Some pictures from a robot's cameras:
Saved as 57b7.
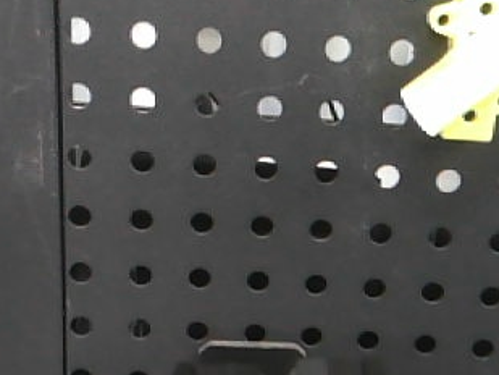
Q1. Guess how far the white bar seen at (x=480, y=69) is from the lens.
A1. approximately 17.8 centimetres

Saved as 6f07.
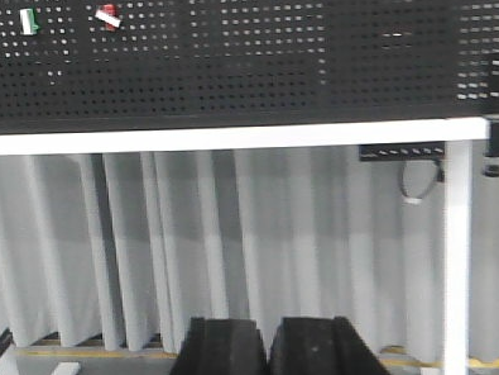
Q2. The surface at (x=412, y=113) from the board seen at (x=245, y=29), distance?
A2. approximately 28.2 centimetres

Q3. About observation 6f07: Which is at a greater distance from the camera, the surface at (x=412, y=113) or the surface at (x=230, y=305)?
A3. the surface at (x=230, y=305)

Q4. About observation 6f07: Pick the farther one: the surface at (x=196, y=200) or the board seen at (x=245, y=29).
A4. the surface at (x=196, y=200)

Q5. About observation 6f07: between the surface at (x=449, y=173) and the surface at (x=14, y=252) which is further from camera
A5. the surface at (x=14, y=252)

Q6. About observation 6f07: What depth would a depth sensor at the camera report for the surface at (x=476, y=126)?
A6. approximately 91.9 centimetres

